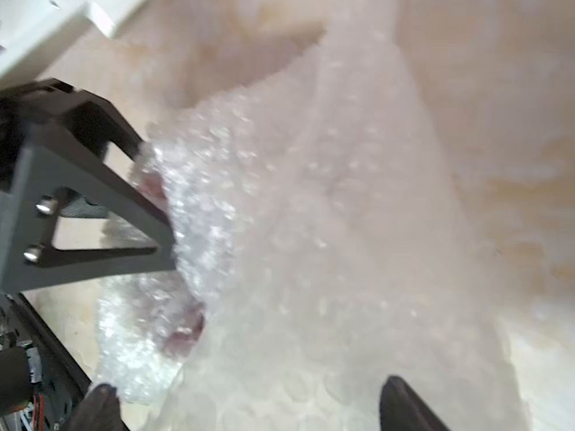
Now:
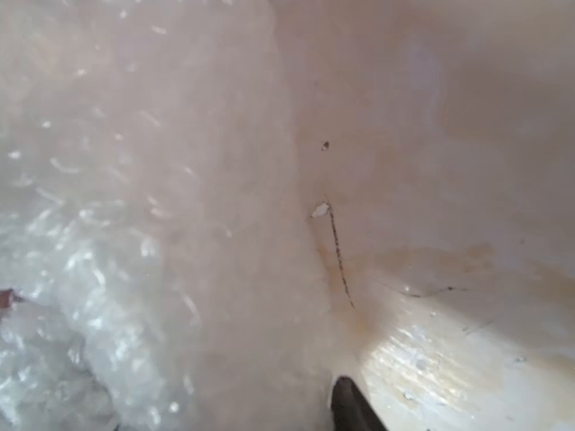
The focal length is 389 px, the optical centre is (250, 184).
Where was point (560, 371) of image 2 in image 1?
[530, 253]
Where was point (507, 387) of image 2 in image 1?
[496, 276]
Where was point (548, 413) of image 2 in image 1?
[531, 290]
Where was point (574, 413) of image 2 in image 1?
[549, 285]
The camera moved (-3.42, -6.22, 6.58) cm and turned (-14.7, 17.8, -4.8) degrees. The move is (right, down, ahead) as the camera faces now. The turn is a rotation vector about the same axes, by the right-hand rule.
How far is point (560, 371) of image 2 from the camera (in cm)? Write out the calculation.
Same point in image 1: (530, 253)
Lens distortion: small, but non-square pixels can throw off triangulation
Estimated depth: about 11.4 cm
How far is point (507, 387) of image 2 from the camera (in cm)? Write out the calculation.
Same point in image 1: (496, 276)
Lens distortion: small, but non-square pixels can throw off triangulation
Estimated depth: about 12.0 cm
